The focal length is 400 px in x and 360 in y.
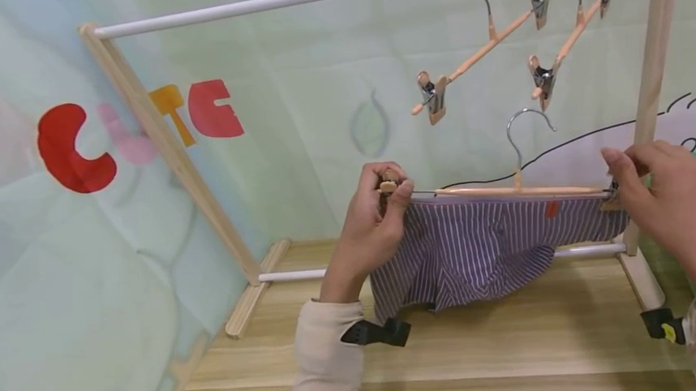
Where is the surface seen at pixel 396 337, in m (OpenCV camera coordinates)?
(0.049, 0.156, 0.398)

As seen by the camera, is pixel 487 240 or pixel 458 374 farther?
pixel 458 374

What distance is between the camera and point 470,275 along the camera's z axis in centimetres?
45.1

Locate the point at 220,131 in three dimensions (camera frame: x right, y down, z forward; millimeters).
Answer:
(-192, -110, 659)

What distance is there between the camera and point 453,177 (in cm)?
63.1

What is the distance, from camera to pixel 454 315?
53.7 centimetres

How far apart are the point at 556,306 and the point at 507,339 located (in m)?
0.09

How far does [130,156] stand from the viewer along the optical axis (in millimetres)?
535

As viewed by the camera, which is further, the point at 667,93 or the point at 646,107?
the point at 667,93

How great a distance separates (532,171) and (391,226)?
34.0cm

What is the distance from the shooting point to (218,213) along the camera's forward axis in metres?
0.62

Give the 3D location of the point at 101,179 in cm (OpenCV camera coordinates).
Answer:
(-26.7, -2.1, 50.2)

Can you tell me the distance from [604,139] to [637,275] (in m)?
0.23

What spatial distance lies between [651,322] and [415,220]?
0.25 meters

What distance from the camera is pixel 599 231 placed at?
16.24 inches

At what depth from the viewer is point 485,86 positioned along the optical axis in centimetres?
53.9

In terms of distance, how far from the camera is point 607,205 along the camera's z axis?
376 mm

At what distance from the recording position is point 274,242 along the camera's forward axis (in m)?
0.78

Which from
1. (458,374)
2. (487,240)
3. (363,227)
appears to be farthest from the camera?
(458,374)

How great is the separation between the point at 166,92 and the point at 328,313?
42.4cm

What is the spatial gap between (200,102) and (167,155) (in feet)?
0.39

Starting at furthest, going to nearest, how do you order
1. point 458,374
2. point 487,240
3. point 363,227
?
point 458,374 → point 487,240 → point 363,227

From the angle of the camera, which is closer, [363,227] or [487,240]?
[363,227]
